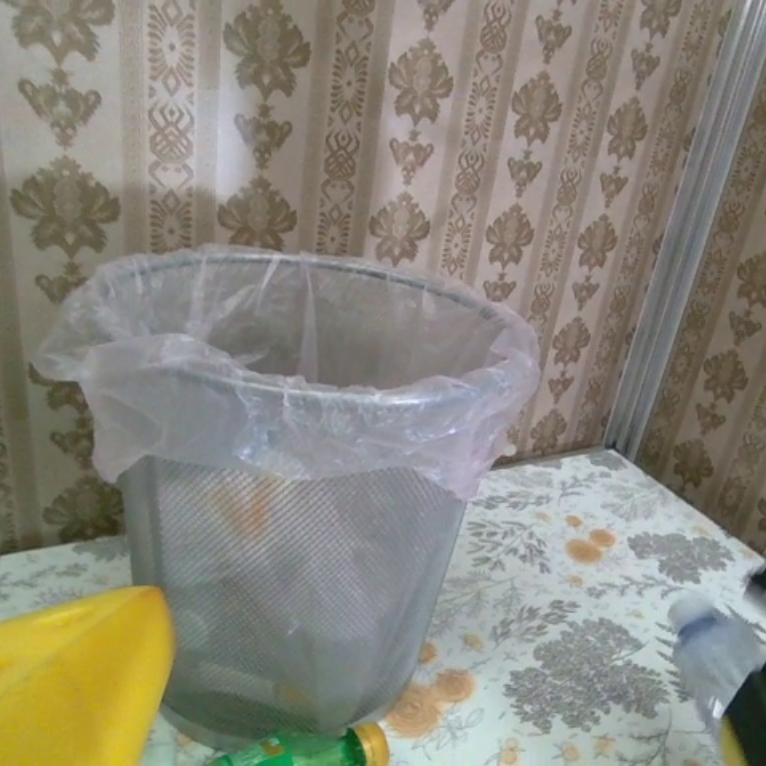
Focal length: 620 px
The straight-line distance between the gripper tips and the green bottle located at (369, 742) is 0.35 m.
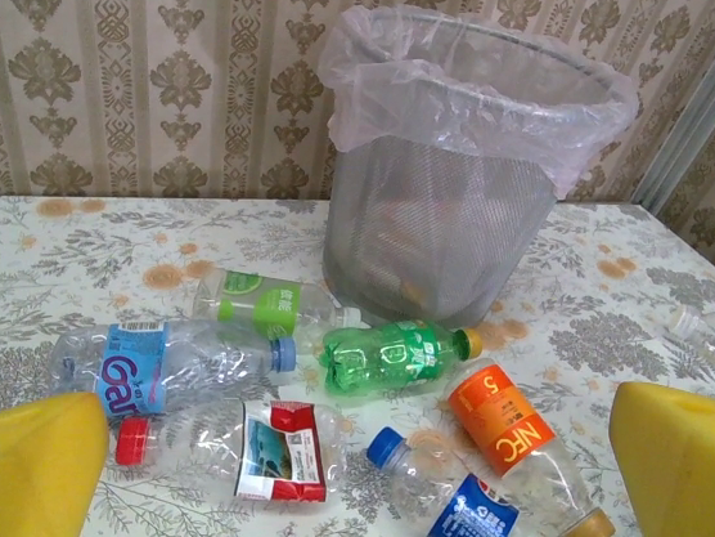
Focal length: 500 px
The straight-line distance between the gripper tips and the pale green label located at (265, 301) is 0.39 m.
